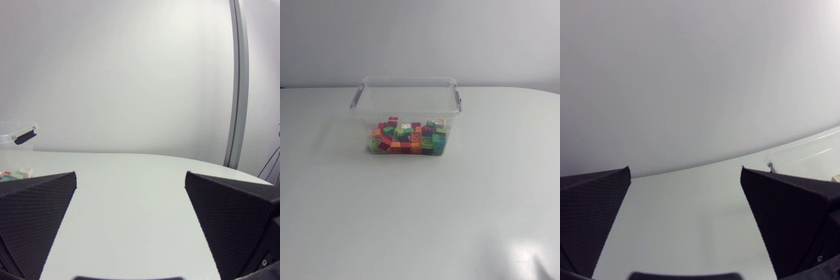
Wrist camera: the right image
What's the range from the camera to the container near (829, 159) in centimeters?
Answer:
about 39.4 cm
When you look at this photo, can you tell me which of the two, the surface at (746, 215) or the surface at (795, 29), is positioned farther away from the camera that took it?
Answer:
the surface at (795, 29)
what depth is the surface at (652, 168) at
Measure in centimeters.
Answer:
about 69.6 cm
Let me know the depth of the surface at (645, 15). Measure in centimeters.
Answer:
about 45.3 cm
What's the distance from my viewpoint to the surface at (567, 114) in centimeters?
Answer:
about 54.9 cm
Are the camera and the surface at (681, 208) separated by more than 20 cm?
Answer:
yes
